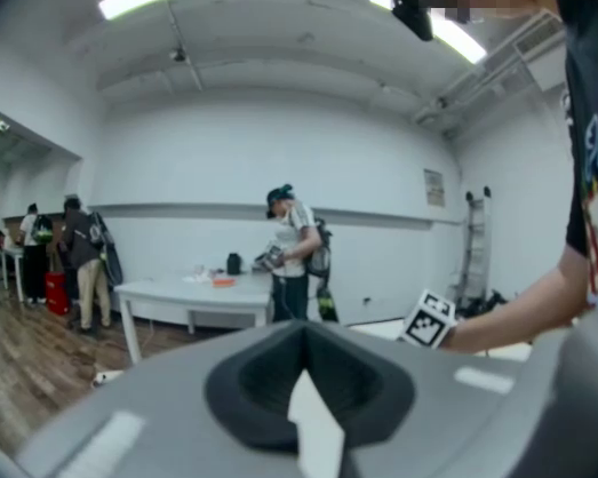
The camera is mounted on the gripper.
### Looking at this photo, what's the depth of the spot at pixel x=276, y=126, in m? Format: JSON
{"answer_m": 1.82}

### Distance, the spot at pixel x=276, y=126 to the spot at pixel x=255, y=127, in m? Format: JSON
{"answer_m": 0.24}

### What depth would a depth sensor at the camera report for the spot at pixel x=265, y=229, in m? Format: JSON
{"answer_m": 1.89}

